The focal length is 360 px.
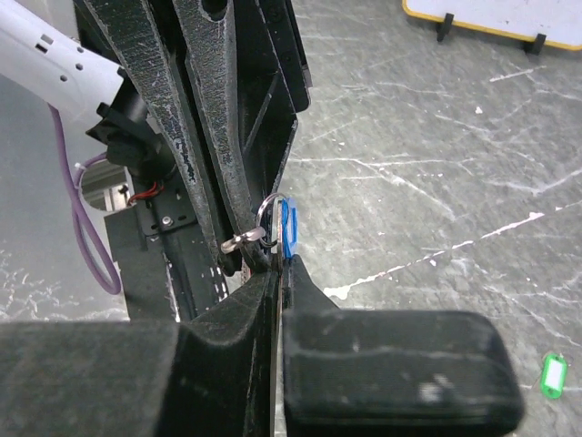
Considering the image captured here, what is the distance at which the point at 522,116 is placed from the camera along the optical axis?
54.0cm

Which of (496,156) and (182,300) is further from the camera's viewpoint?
(496,156)

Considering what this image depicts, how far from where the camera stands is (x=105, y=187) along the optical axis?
1.574 feet

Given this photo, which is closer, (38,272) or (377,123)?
(38,272)

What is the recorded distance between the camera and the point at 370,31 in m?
0.60

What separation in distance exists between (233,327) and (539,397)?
1.536ft

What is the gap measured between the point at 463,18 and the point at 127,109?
53.1cm

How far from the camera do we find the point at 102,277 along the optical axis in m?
0.43

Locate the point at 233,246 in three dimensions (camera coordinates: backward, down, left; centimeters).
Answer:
(-11.2, 0.9, 2.0)

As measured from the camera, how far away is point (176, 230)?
459 mm

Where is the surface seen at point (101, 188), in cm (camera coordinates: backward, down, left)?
(-47.9, -3.6, 26.5)

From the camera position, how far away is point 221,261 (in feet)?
0.38

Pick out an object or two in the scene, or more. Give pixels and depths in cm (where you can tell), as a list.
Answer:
- green tag (552, 375): 40.3 cm
- blue-headed key (288, 228)
- keyring (269, 208)
- bare silvery key (238, 242): 11.2 cm

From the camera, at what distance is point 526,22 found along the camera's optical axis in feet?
1.85

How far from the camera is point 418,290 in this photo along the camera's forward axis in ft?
1.45

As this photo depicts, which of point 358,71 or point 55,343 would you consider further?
point 358,71

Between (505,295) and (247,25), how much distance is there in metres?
0.45

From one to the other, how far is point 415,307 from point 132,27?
413mm
